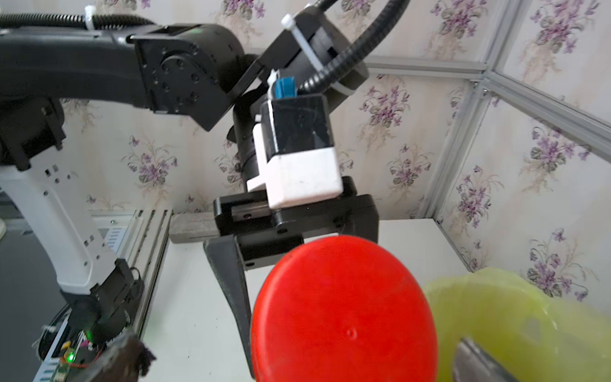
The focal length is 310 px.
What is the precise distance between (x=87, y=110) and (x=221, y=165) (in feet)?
0.98

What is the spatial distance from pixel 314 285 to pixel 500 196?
0.73 meters

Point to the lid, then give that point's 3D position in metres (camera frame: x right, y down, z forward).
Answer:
(342,344), at (0.013, 0.052, 0.115)

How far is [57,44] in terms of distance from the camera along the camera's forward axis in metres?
0.23

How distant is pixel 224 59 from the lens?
242 mm

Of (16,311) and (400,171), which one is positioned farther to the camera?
(400,171)

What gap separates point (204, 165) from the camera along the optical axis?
2.454 ft

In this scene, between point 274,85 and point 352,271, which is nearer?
point 352,271

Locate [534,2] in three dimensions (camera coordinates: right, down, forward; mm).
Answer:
(451, -348, 618)

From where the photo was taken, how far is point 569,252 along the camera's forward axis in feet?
1.89

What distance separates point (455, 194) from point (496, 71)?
0.977 ft

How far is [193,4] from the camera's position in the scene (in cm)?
55.7

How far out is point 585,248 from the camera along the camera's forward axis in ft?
1.81

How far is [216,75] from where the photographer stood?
229 millimetres

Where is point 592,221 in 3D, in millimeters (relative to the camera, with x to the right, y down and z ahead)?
(479, 47, 539)

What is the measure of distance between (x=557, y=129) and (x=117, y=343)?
73.7 cm

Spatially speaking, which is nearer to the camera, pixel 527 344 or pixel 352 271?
pixel 352 271

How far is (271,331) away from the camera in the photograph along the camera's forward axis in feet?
0.38
